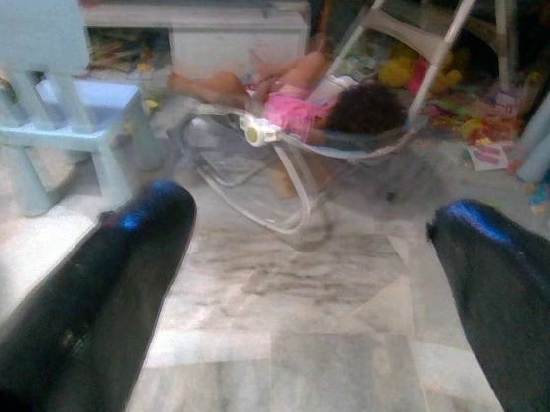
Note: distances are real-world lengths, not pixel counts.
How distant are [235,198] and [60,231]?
18.62 inches

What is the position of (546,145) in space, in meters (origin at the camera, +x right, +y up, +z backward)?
(0.838, 0.188, -1.216)

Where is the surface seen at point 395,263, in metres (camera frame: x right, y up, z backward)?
(0.305, -0.147, -1.015)

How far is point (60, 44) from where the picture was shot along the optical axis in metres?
0.716

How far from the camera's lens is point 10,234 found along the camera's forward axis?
102.9cm

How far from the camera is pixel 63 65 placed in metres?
0.754

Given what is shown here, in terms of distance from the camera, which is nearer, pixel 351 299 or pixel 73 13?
pixel 73 13

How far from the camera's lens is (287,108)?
1019 millimetres

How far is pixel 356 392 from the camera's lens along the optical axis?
0.789 meters

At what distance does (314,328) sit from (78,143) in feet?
2.230

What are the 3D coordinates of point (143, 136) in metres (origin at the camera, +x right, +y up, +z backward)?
(-0.389, 0.206, -1.168)

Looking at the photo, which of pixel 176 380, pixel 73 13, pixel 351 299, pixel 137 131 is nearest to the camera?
pixel 73 13

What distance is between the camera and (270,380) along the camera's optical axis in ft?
2.615

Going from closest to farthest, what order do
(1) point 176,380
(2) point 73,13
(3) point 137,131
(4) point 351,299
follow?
(2) point 73,13
(1) point 176,380
(4) point 351,299
(3) point 137,131

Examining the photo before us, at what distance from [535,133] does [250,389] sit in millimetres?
1172

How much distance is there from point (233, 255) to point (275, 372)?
308 mm

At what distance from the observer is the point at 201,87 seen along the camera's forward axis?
3.434ft

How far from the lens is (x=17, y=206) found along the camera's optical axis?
3.626 ft

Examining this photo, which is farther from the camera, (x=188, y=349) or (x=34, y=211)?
(x=34, y=211)

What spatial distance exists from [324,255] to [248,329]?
27.5cm

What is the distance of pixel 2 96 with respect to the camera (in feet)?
2.802

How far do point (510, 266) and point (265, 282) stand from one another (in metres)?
0.902

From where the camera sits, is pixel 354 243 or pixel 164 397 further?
pixel 354 243
